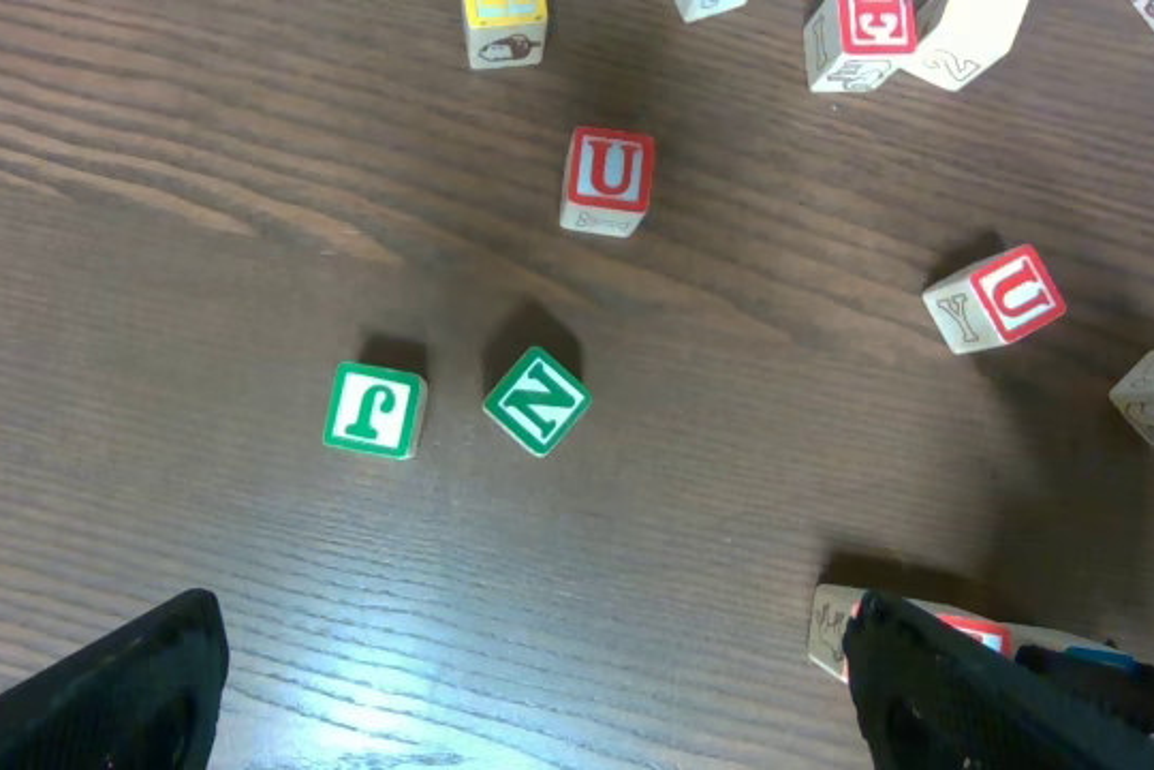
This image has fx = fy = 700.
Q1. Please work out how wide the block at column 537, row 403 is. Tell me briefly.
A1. Close to 2.9cm.

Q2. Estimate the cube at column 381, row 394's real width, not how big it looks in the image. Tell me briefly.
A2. Approximately 3.2cm.

